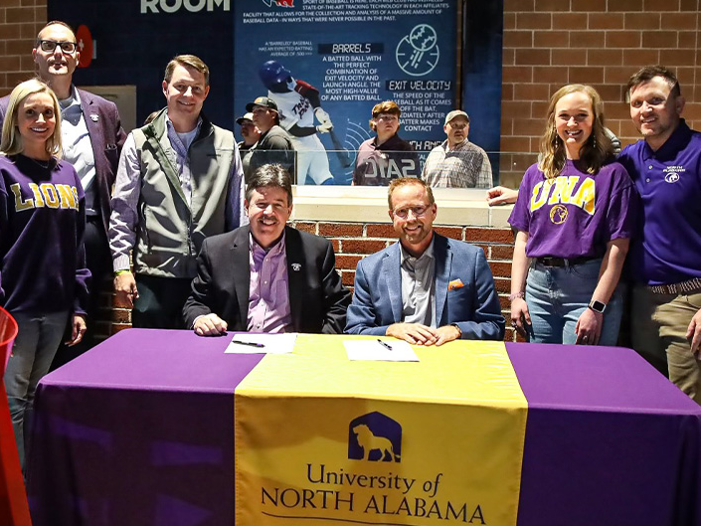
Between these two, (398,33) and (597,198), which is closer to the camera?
(597,198)

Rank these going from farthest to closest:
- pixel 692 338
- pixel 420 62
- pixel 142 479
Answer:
1. pixel 420 62
2. pixel 692 338
3. pixel 142 479

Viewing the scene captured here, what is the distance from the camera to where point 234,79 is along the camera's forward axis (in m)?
5.86

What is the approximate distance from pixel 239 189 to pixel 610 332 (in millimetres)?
1443

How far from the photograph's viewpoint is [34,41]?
6.00 metres

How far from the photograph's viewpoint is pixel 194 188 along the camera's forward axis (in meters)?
3.09

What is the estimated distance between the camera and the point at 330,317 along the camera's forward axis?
2.89m

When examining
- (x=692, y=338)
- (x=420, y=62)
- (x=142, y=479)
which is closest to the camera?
(x=142, y=479)

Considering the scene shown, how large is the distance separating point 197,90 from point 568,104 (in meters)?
1.35

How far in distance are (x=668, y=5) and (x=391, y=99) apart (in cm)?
191

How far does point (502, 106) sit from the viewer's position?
5731mm

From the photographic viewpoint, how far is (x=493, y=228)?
10.7ft

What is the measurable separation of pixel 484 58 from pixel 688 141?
120 inches

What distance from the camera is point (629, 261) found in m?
2.88

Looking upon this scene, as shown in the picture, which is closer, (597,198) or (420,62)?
(597,198)

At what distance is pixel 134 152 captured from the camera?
304cm

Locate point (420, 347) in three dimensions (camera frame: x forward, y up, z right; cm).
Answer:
(251, -26, 21)

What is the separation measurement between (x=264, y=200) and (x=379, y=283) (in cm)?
49

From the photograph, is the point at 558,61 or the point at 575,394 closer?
the point at 575,394

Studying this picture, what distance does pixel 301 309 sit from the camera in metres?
2.85

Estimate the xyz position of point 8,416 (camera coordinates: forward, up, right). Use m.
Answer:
(1.51, -0.29, -0.65)

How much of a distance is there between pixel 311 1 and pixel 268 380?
4.26 metres

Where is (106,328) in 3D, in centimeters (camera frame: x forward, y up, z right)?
(337, -28, -103)
